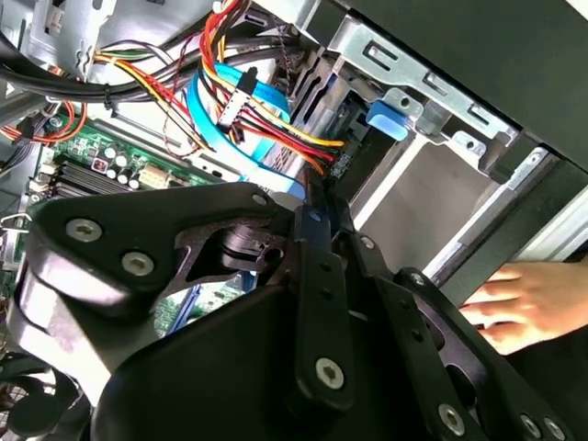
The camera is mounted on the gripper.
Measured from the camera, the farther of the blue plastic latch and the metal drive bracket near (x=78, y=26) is the metal drive bracket.
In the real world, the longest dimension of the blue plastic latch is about 1.7 cm.
